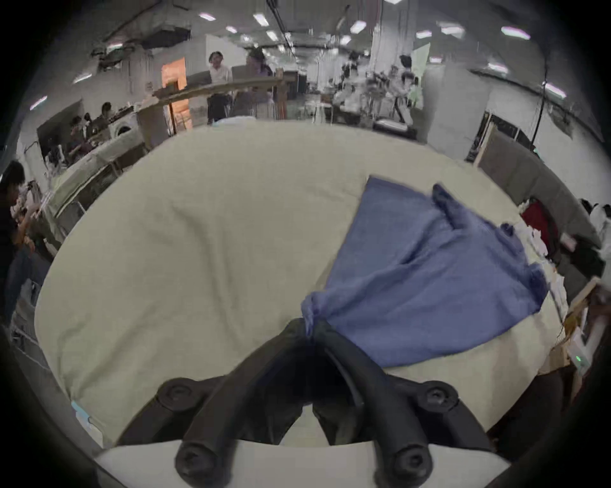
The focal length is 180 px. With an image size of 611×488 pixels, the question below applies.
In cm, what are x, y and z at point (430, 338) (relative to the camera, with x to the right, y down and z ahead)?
(12.9, 9.8, 14.3)

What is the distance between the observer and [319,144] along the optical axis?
21.27 inches

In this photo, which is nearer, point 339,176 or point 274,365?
point 274,365

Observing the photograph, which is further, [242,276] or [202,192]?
[202,192]

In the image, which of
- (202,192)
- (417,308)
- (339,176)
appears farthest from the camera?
(339,176)

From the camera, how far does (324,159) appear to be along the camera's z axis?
455mm

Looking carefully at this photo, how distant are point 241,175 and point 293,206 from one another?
168 mm

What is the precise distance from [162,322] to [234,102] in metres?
2.68

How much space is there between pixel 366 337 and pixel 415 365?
71 millimetres

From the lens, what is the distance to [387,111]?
103.18 inches

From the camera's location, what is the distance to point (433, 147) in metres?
2.35

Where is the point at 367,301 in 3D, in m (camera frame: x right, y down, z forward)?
(0.061, 0.056, 0.169)

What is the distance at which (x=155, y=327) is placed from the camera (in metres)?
0.15

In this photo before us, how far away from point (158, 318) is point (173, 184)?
0.33 m

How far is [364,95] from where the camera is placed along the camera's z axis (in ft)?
9.98

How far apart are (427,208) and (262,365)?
39.7 centimetres

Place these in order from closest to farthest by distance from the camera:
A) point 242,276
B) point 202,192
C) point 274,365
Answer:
point 274,365, point 242,276, point 202,192

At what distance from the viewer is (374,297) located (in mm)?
172

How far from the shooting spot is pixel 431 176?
0.49 meters

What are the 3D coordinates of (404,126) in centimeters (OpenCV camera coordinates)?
(155.9, -187.2, 218.4)

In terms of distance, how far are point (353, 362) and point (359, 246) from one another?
191 mm

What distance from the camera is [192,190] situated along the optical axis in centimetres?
32.7

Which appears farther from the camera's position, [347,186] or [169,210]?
[347,186]
